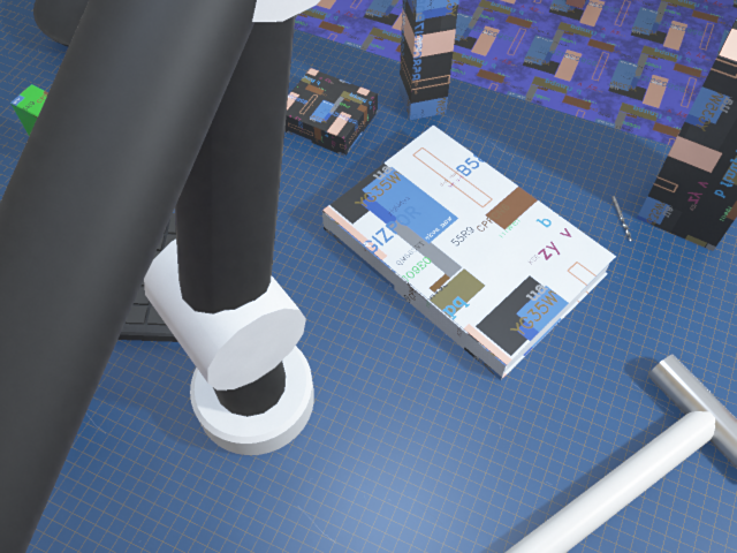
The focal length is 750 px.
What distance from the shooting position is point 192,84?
264mm

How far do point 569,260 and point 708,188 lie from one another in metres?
0.132

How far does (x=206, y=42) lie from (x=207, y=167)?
0.103 metres

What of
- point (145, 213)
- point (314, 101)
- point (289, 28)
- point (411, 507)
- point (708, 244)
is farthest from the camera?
point (314, 101)

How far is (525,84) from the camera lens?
207.2cm

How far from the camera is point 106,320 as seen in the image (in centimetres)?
26.8

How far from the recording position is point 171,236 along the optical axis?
69.1cm

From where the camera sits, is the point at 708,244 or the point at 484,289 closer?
the point at 484,289

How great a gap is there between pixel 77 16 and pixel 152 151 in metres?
0.713

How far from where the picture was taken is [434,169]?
71.5 centimetres

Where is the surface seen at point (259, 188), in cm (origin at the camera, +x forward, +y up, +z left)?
(37.9, 4.4, 5.5)

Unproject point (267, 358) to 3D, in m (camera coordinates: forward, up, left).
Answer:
(0.492, -0.054, 0.066)

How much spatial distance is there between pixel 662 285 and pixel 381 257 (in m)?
0.256

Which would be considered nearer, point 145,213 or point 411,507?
point 145,213

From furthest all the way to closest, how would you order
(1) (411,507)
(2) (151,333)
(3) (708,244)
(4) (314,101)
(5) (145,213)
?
(4) (314,101) → (3) (708,244) → (2) (151,333) → (1) (411,507) → (5) (145,213)

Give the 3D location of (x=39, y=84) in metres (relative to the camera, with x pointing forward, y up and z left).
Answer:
(0.820, 0.209, 0.358)

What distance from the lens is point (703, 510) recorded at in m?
0.574

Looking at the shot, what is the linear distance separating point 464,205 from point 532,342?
0.141 m

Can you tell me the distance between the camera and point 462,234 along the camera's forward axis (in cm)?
67.5

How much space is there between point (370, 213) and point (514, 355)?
0.607 ft

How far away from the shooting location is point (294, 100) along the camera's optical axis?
2.514 feet

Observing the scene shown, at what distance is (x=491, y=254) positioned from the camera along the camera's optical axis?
0.664m

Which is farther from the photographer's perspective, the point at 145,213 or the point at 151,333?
the point at 151,333
